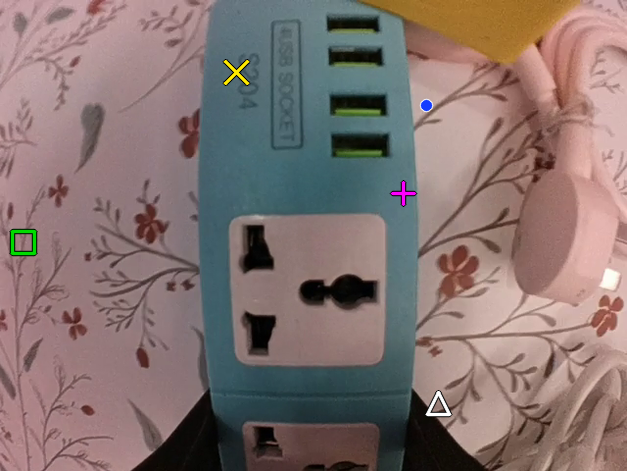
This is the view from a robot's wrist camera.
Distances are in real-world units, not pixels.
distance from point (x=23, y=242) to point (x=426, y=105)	17.4 centimetres.
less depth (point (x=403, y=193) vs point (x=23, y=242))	Point (x=403, y=193).
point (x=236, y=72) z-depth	6.9 centimetres.
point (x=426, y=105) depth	9.8 centimetres.
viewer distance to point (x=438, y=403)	9.9 centimetres.
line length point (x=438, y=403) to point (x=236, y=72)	11.8 centimetres.
